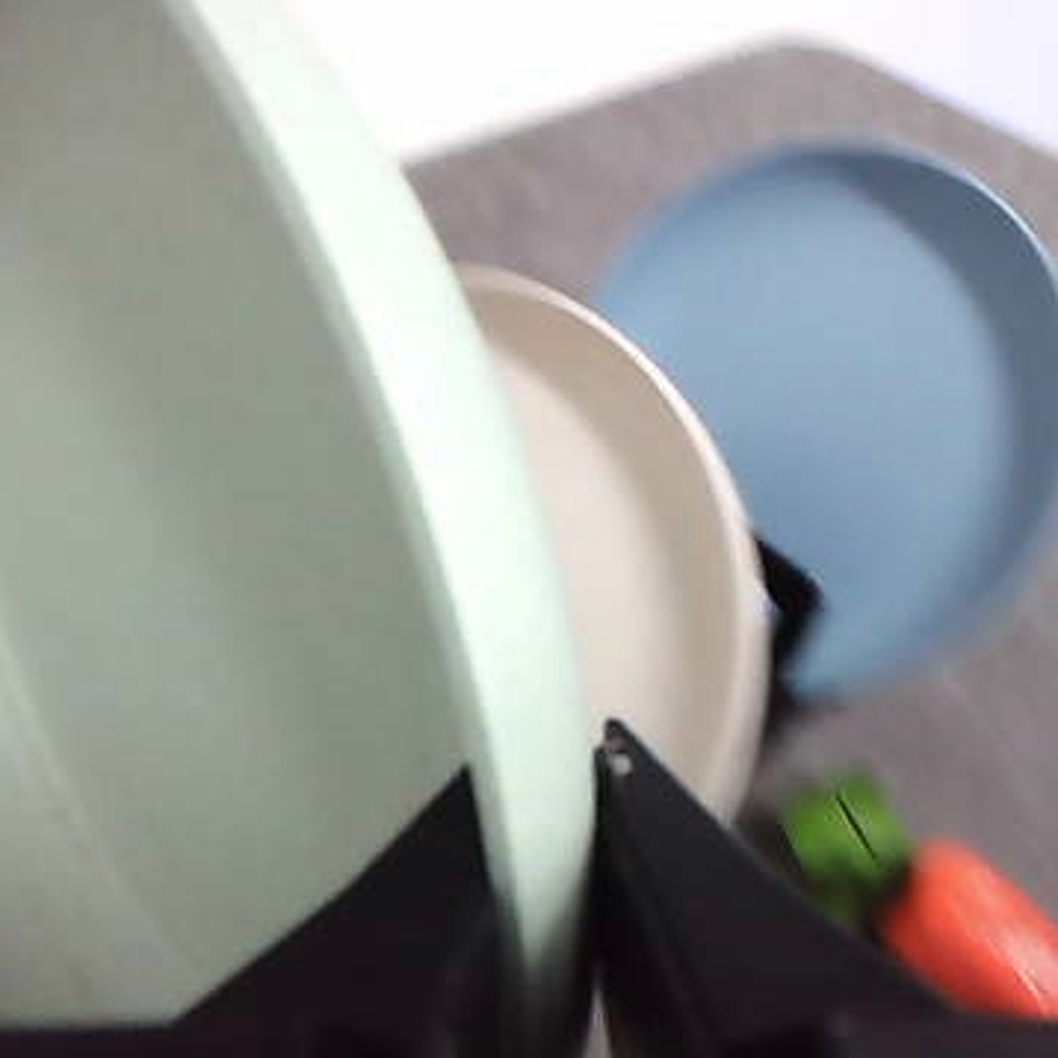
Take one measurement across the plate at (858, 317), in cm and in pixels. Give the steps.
Real size ≈ 18.5 cm
Opposite edges: (759, 155), (994, 612)
Size in pixels = √((994 - 759)² + (612 - 155)²) = 514 px
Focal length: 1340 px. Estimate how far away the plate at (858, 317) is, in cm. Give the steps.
Distance from the camera = focal length × real size / size in pixels = 1340 × 18.5 / 514 = 48.2 cm
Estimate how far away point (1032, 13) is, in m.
1.191
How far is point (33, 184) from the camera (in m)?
0.186
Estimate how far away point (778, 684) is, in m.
0.471
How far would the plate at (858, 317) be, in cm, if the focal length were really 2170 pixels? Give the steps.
Distance from the camera = focal length × real size / size in pixels = 2170 × 18.5 / 514 = 78.1 cm
